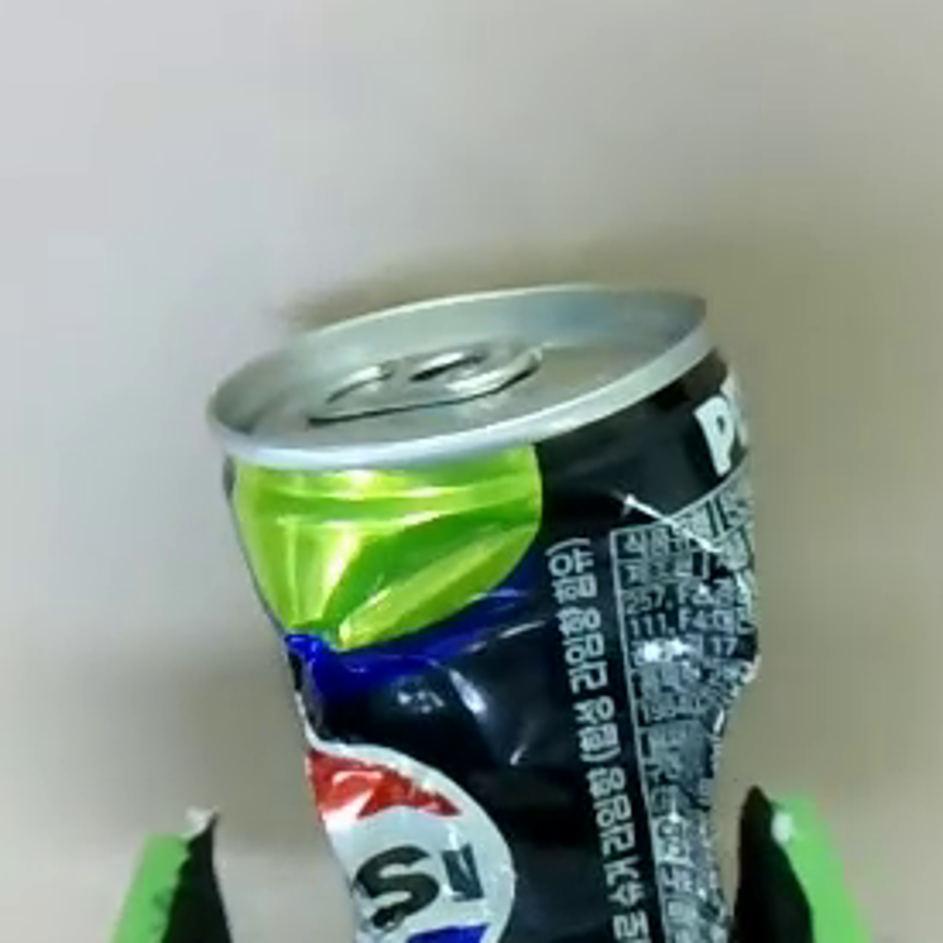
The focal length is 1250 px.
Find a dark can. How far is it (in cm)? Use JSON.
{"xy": [488, 492], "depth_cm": 10.8}
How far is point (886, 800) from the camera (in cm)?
17.3
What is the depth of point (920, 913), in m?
0.182
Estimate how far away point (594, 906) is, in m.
0.125
